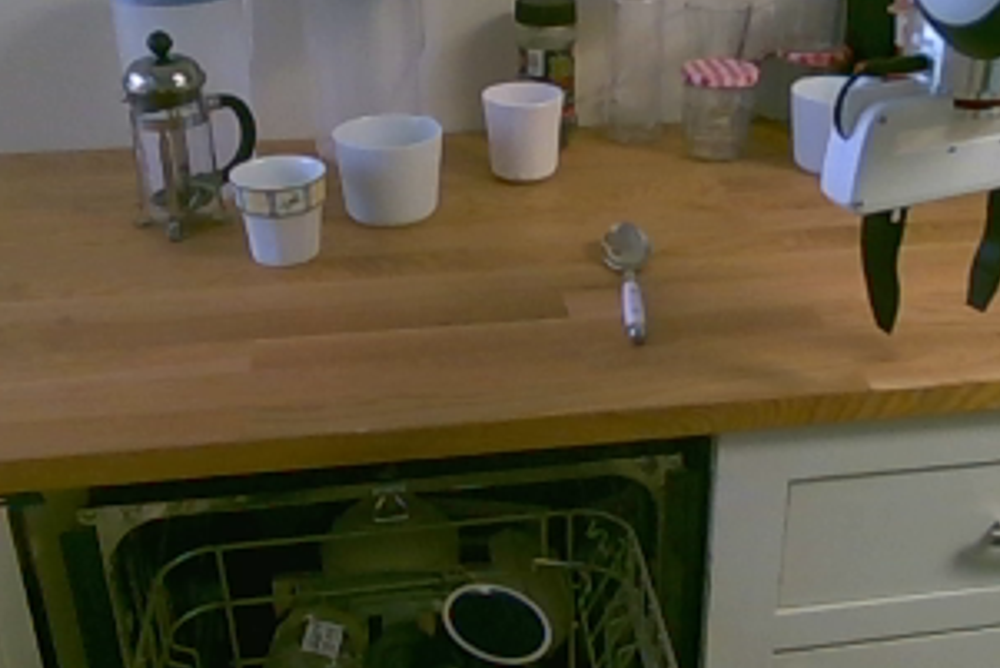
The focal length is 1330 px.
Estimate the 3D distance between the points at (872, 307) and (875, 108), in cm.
15.9
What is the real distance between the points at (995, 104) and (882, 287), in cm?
14.0
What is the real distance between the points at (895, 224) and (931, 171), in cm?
4.2
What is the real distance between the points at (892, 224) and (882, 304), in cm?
6.2
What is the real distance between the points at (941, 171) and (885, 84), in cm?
7.3
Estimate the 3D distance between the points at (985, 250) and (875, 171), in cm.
14.8
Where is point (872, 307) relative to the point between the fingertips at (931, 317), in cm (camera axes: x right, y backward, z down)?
-4.7, 2.0, -0.7
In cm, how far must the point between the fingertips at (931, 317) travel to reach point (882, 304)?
5.5
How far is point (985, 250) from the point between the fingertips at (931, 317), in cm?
6.0
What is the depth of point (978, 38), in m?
0.700
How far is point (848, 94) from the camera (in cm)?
82.7
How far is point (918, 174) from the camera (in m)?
0.857
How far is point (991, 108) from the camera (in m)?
0.845
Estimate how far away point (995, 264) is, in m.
0.931
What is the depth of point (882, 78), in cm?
83.1
